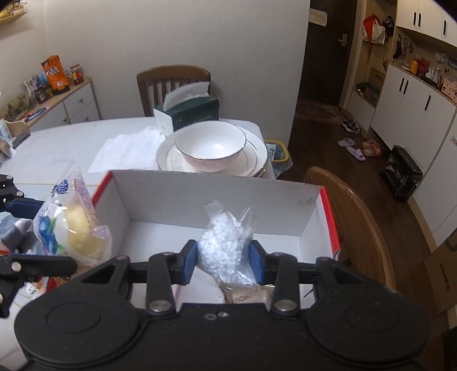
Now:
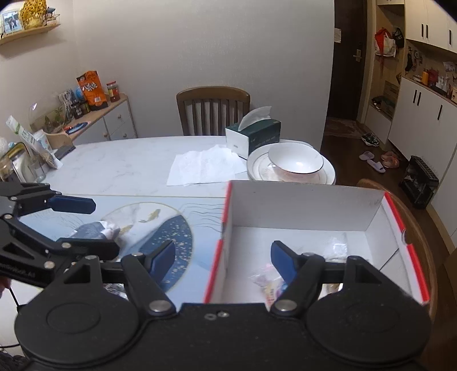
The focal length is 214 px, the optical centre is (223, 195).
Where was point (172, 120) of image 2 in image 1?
[134, 101]
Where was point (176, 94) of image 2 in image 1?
[136, 75]
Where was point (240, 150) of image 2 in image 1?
[167, 132]
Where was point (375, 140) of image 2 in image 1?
[357, 127]
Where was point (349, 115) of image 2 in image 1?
[331, 100]
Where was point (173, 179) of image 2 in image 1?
[95, 166]
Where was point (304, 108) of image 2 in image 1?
[273, 88]
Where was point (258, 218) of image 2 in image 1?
[154, 213]
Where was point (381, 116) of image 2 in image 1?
[365, 103]
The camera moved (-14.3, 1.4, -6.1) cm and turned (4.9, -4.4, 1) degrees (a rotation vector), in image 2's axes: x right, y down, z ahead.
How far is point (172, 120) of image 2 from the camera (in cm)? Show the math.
In image 1: (134, 101)
Lens distortion: too large to triangulate
Estimated depth ≈ 132.2 cm
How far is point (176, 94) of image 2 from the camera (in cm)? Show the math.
In image 1: (136, 75)
Lens distortion: too large to triangulate
Estimated depth ≈ 120.2 cm
